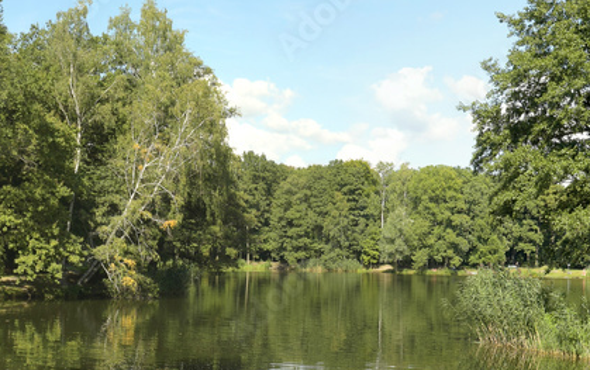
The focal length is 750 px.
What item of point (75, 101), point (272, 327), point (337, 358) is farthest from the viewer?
point (75, 101)

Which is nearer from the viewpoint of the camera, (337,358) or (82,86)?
(337,358)

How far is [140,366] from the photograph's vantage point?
76.0 ft

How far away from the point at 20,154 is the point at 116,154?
23.4 feet

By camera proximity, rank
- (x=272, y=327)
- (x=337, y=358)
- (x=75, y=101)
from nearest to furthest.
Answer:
1. (x=337, y=358)
2. (x=272, y=327)
3. (x=75, y=101)

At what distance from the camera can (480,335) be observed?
27.5 m

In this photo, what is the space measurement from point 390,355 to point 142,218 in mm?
30300

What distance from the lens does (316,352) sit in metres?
26.5

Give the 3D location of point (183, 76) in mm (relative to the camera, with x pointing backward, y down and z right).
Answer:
(-58134, -7783, -7714)

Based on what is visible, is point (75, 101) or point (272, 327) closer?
point (272, 327)

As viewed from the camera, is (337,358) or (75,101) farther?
(75,101)

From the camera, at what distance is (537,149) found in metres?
25.8

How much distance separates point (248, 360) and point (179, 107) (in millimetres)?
30731

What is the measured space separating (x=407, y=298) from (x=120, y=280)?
19239 millimetres

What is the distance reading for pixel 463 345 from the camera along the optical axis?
92.6 feet

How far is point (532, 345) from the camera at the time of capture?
978 inches

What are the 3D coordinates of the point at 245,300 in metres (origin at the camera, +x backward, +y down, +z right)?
(-48.93, 7.42, -2.94)

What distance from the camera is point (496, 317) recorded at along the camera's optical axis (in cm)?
2641

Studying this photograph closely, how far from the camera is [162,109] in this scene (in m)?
52.8

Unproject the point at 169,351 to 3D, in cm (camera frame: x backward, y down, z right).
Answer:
(-2638, 567, -409)

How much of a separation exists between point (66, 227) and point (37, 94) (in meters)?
8.37

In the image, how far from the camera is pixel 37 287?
4807 centimetres

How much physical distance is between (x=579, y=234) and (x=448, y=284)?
48414mm
